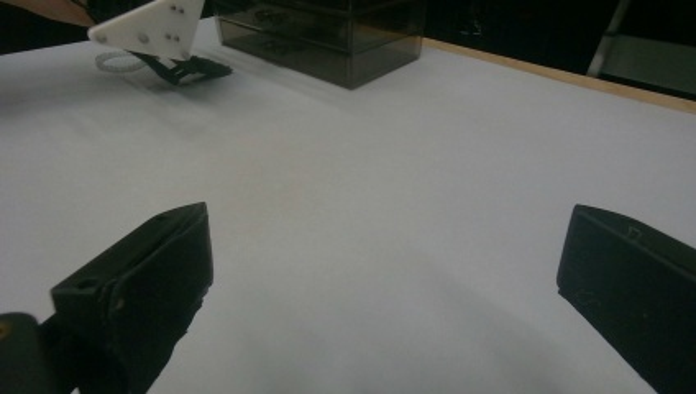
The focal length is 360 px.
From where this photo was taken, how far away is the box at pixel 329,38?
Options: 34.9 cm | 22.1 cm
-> 34.9 cm
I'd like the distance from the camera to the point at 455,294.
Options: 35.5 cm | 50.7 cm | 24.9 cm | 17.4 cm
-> 17.4 cm
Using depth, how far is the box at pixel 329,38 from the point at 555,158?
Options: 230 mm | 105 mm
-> 230 mm
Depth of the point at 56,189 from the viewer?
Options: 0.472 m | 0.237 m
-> 0.237 m
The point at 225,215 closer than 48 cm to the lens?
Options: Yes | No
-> Yes
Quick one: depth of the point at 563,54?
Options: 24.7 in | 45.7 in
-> 45.7 in
